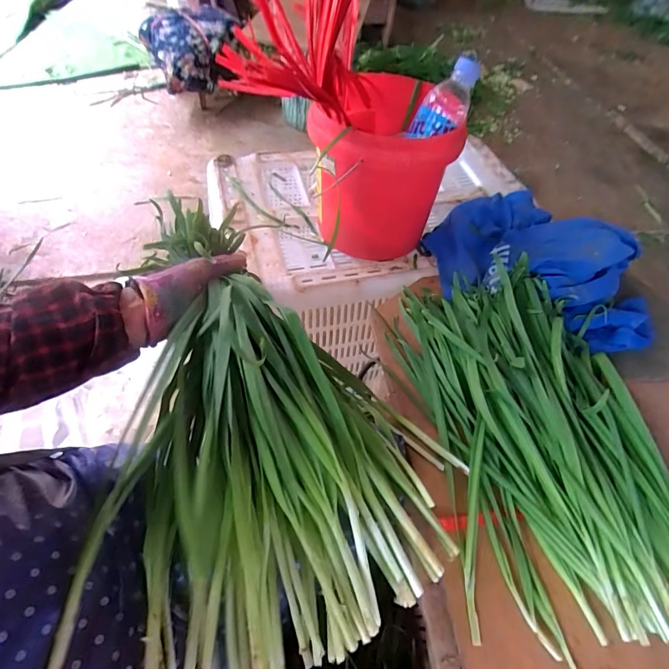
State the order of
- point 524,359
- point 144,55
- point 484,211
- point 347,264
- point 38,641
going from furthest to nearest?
point 144,55
point 484,211
point 347,264
point 524,359
point 38,641

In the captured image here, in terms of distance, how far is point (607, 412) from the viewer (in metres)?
0.392

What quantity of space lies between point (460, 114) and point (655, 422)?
45.0cm

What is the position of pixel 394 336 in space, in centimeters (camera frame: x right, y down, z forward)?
(7.7, 0.3, 50.4)

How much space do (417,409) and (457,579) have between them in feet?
0.540

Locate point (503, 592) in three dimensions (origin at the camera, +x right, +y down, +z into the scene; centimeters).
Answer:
(14.7, 22.5, 34.3)

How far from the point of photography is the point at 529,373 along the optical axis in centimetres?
41.6

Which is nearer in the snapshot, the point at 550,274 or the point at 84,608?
the point at 84,608

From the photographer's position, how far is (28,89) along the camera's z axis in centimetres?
159.6

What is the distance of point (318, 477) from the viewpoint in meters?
0.296

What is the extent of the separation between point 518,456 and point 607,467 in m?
0.076

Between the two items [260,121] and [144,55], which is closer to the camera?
[260,121]

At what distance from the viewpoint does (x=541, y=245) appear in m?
0.575

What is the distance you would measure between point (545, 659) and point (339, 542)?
8.04 inches

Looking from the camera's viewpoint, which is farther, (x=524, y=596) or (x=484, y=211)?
(x=484, y=211)

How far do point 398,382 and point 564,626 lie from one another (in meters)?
0.261

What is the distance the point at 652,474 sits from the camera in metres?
0.372

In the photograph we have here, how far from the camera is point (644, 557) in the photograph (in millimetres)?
313

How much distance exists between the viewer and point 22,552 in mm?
257

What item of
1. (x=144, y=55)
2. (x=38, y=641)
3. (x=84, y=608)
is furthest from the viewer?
(x=144, y=55)

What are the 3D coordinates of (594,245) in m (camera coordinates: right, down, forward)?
(0.359, -0.123, 0.543)

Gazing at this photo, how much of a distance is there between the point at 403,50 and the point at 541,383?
210.5 cm

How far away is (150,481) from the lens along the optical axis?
1.122ft
